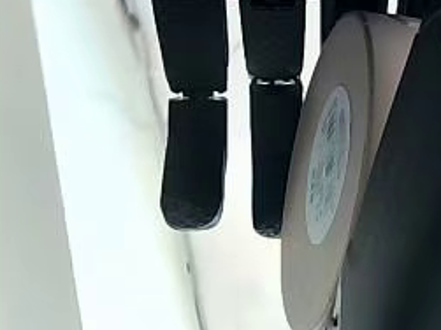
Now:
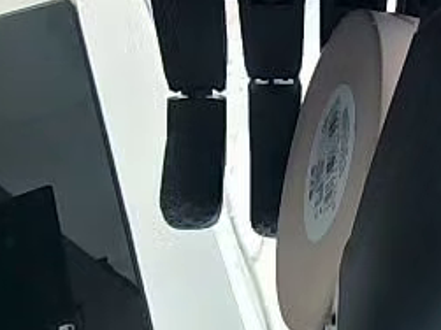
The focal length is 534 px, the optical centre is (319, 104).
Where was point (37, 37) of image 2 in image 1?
out of view
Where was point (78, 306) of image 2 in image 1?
out of view
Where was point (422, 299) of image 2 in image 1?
on the gripper
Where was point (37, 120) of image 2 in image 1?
out of view
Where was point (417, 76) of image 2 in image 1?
on the gripper
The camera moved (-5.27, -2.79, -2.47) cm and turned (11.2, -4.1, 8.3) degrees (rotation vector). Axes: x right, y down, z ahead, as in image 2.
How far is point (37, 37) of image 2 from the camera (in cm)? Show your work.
Same point in image 1: out of view, so can't triangulate
Estimated depth: about 37.2 cm
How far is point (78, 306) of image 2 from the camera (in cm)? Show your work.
Same point in image 1: out of view, so can't triangulate
Estimated depth: about 28.5 cm
